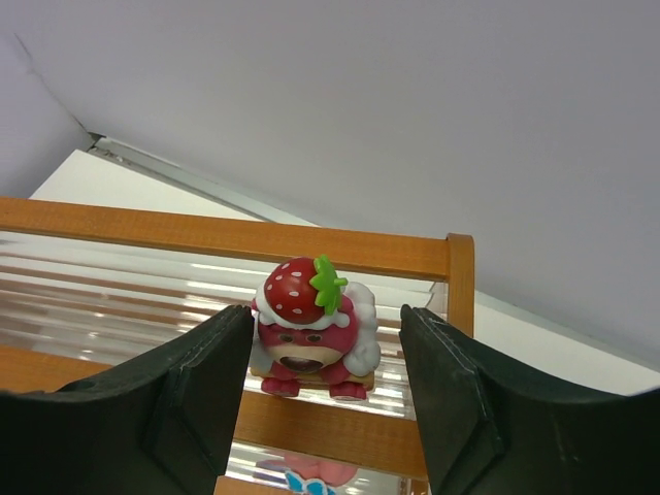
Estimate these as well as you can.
Check the distance from my fingertips to the red strawberry-topped bear at 309,327.
0.022 metres
